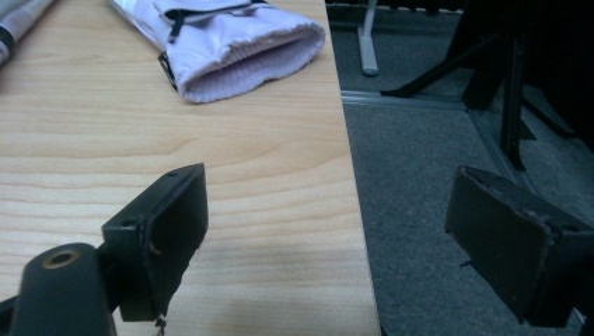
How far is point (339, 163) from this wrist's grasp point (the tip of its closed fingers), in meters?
0.060

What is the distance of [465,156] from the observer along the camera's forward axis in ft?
3.527

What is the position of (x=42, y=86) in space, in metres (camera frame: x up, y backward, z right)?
(0.057, -0.212, -0.178)

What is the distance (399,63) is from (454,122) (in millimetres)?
480

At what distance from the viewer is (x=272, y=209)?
0.146m

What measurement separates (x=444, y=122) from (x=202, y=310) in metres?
1.278

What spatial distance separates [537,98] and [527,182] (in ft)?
1.756

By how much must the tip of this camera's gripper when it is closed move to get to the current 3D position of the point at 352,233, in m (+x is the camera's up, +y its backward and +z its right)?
(-0.023, -0.027, 0.017)

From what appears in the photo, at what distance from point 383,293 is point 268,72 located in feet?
2.212

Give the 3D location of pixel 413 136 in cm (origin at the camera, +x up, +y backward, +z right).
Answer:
(11.6, -113.6, 43.9)

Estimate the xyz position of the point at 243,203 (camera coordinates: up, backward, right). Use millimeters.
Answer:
(-18, -148, -26)

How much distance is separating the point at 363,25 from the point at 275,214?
1.725 meters

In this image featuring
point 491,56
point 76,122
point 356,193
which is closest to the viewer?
point 356,193

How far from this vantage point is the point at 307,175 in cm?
16.2

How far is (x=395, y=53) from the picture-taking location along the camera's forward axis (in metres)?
1.604

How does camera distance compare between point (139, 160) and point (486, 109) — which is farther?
point (486, 109)

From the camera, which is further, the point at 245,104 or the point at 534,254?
the point at 245,104

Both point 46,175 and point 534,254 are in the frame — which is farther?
point 46,175

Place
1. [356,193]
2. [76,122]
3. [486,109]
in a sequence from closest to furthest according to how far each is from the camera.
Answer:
[356,193]
[76,122]
[486,109]

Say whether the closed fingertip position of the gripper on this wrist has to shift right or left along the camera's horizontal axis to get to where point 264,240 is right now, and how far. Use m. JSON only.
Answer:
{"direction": "left", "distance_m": 0.023}

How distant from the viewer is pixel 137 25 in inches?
9.80

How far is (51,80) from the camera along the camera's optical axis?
8.53 inches

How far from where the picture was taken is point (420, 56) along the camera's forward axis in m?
1.596

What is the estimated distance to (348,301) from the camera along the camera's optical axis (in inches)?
4.63

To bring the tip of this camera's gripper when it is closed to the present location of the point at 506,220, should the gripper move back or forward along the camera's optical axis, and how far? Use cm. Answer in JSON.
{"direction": "back", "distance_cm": 4.1}

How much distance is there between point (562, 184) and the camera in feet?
3.292

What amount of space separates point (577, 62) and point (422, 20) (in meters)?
1.033
